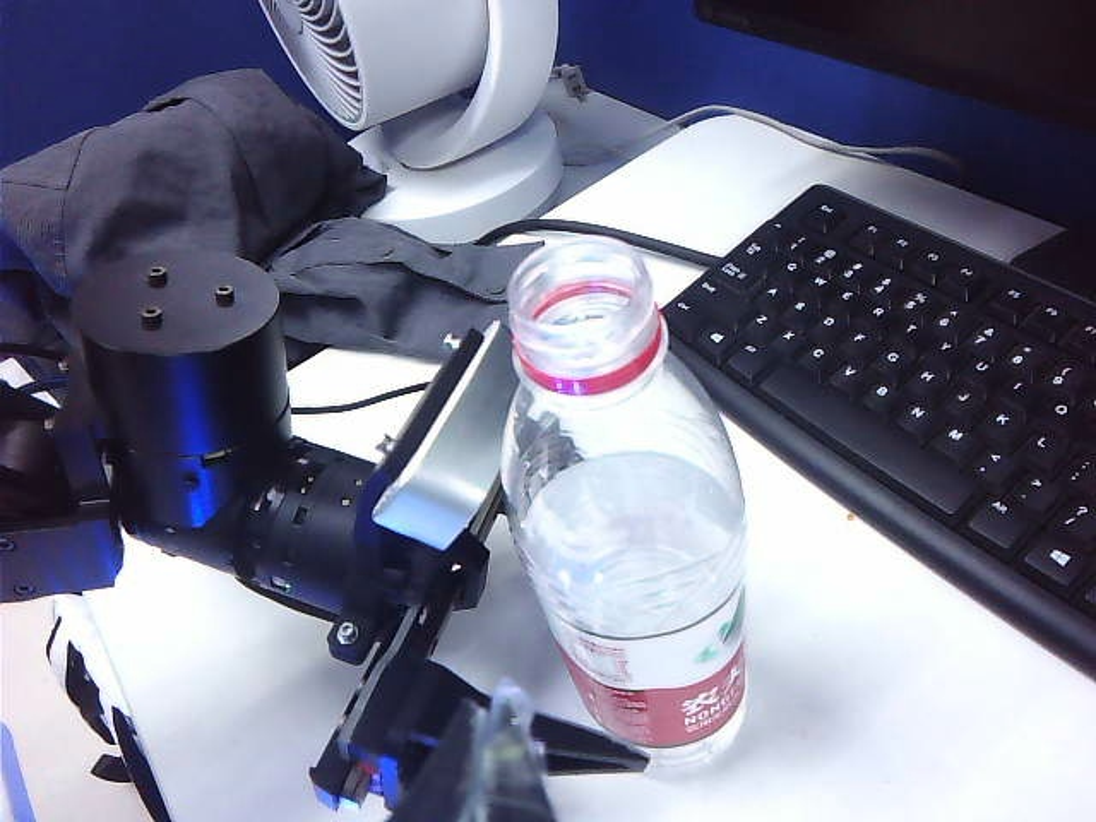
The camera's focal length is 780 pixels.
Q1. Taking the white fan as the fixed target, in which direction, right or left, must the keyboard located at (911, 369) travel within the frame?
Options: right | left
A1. left

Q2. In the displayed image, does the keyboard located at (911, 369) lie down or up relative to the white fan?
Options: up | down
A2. down

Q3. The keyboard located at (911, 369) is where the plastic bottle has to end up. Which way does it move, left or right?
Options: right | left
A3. right

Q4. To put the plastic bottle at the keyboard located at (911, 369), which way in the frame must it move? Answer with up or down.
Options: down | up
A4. up

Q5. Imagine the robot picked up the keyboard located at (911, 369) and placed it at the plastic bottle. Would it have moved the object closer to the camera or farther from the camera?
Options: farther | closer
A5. closer

